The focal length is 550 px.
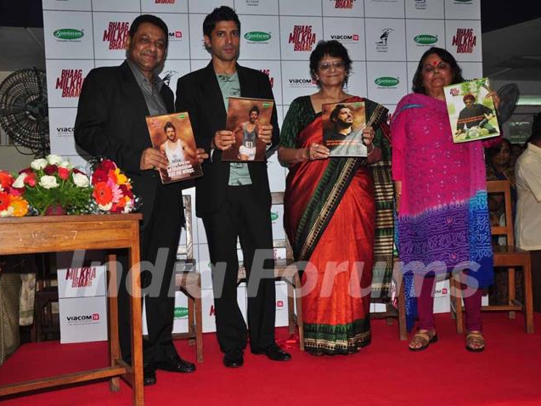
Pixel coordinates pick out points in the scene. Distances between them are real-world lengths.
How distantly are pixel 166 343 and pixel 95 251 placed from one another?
1.48 metres

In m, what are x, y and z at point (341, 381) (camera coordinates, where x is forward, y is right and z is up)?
(2.59, 0.33, -0.84)

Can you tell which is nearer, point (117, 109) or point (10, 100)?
point (117, 109)

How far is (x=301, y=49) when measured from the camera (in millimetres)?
4319

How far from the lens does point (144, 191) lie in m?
2.69

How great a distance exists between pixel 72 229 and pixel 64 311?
2.10m

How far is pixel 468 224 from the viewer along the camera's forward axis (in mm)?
3070

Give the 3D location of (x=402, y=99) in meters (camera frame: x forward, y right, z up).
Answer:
(3.20, 0.77, 0.60)

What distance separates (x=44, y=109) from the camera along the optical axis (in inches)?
234

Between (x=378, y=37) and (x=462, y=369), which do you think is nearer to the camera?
(x=462, y=369)

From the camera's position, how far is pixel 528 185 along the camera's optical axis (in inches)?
156

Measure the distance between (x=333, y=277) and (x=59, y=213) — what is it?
4.96 feet

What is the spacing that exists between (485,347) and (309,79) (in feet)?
7.72

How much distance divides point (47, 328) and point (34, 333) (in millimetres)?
895

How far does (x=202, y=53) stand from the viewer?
13.7 ft

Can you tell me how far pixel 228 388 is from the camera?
2552 mm

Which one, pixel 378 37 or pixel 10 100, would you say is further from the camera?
pixel 10 100

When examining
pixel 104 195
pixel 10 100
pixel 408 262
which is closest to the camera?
pixel 104 195

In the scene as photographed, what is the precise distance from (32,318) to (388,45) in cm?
365

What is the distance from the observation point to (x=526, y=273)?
3541 millimetres

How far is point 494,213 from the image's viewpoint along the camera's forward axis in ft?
16.0

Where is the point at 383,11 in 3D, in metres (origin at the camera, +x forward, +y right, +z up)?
(4.43, 0.91, 1.54)

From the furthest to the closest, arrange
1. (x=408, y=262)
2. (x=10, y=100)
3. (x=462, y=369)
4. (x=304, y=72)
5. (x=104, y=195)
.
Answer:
(x=10, y=100)
(x=304, y=72)
(x=408, y=262)
(x=462, y=369)
(x=104, y=195)
